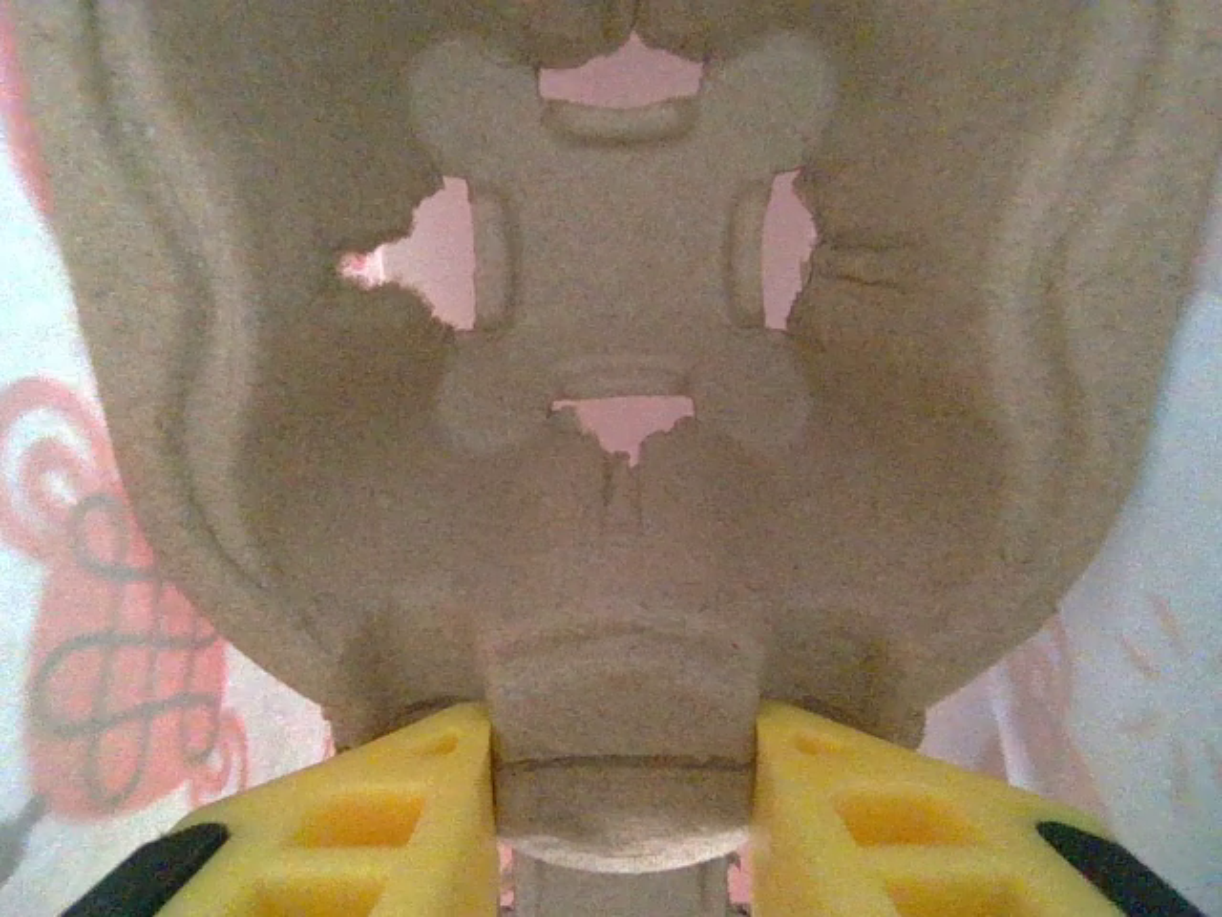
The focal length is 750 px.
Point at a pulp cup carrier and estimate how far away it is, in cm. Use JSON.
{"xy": [611, 383], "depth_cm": 11.3}
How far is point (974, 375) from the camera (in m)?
0.078
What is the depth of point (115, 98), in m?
0.063
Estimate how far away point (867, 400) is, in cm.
9.7
